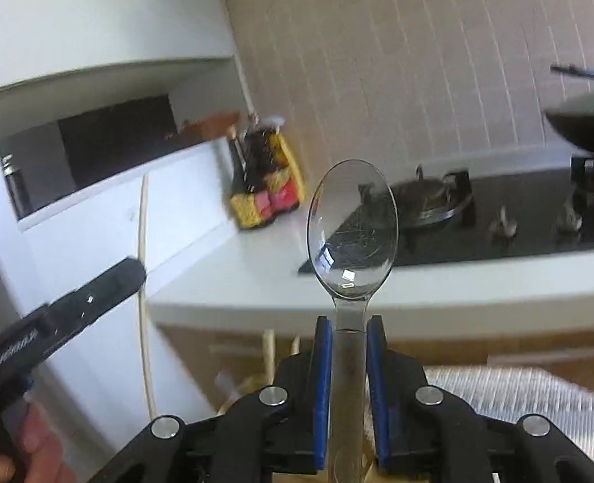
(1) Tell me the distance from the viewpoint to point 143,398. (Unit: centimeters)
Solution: I'd estimate 63.4 centimeters.
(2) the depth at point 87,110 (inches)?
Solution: Approximately 34.2 inches.
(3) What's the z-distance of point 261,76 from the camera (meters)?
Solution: Estimated at 0.991 meters.
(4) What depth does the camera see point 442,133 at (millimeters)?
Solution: The depth is 817 millimeters.
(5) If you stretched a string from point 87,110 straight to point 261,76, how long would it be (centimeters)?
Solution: 55.5 centimeters
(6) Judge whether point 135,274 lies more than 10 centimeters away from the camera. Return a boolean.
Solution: True
